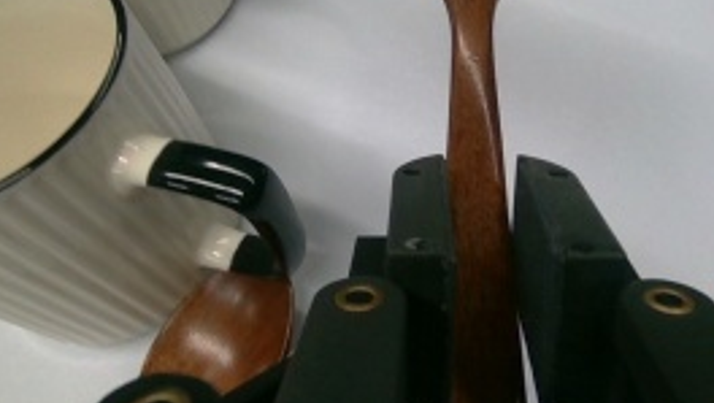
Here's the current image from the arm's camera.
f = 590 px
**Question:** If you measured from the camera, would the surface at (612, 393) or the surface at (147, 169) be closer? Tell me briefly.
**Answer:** The surface at (612, 393), by the look of it.

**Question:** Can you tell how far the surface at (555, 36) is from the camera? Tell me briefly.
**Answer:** 248 mm.

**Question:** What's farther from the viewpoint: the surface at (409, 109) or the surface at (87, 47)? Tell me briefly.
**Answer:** The surface at (409, 109) is further away.

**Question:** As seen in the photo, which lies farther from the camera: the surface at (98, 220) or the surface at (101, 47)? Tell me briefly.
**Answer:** It's the surface at (101, 47).

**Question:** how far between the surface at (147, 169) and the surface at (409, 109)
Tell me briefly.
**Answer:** It comes to 124 mm.

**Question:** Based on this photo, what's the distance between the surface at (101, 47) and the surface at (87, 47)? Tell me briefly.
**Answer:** They're about 5 mm apart.

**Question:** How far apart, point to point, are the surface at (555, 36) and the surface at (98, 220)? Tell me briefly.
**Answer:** About 195 mm, straight-line.

